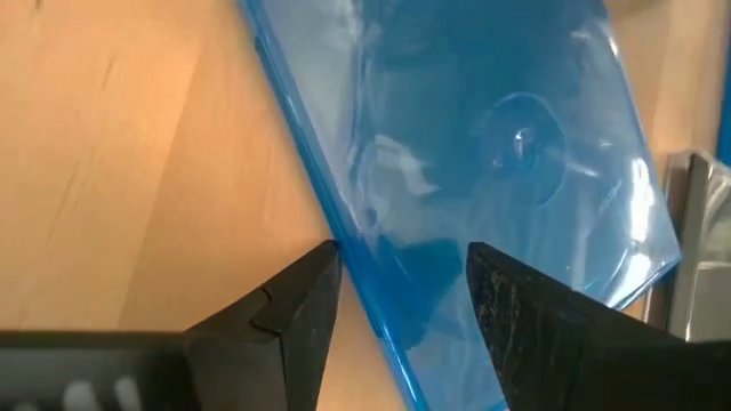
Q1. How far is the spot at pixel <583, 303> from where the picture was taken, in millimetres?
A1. 70 mm

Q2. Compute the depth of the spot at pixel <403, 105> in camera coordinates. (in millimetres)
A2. 103 mm

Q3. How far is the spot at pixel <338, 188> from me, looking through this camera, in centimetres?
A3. 9.6 cm

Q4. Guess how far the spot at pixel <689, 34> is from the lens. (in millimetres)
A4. 162 mm

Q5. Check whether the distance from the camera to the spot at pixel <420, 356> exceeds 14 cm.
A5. no

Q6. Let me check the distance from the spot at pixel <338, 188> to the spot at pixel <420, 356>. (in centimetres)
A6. 5.3 cm

